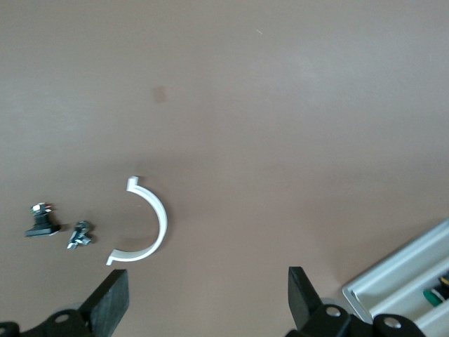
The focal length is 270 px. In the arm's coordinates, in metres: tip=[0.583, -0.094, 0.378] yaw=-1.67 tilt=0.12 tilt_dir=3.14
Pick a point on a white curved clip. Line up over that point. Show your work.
White curved clip: at (163, 220)
Where the gripper would land: (219, 162)
Error right in the picture ≈ -0.117 m
Error up in the picture ≈ -0.115 m
Picture right, in the arm's axes = (cos(yaw), sin(yaw)) = (cos(-1.67), sin(-1.67)) = (-0.099, -0.995)
Picture up, in the arm's axes = (-sin(yaw), cos(yaw)) = (0.995, -0.099)
Move = error right * picture right + error up * picture up = -0.117 * (-0.099, -0.995) + (-0.115) * (0.995, -0.099) = (-0.103, 0.128) m
New position = tip + move = (0.583, -0.094) + (-0.103, 0.128) = (0.480, 0.034) m
Distance to move = sqrt((-0.103)^2 + 0.128^2) = 0.164 m
Lined up already (within 0.02 m)? 0.164 >= 0.02, so no
